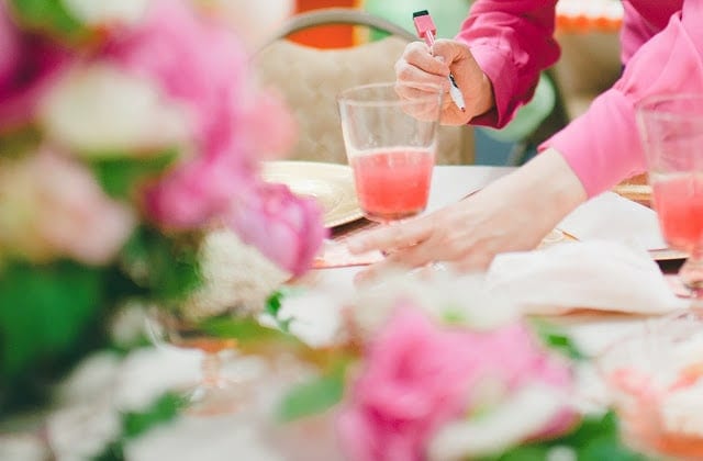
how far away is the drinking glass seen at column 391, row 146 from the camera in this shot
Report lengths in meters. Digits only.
1.32
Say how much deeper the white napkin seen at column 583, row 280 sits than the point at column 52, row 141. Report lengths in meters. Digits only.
0.38
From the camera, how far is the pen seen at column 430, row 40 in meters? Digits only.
1.64
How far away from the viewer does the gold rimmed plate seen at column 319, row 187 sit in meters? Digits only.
1.57
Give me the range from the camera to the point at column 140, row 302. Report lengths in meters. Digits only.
0.89
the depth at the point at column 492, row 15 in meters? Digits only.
1.86
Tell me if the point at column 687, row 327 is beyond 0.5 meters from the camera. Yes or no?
Yes.
